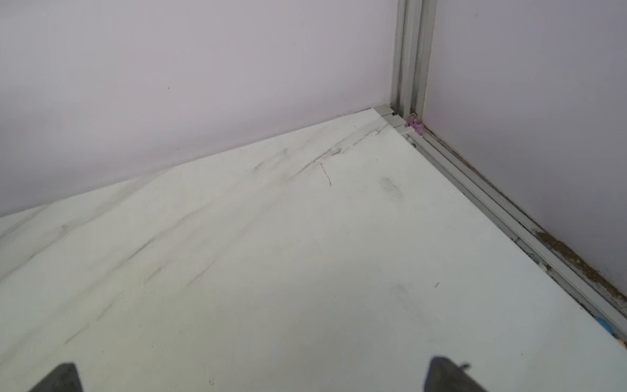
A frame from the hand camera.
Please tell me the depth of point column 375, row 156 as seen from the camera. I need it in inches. 16.4 in
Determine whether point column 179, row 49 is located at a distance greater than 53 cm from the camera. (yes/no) no
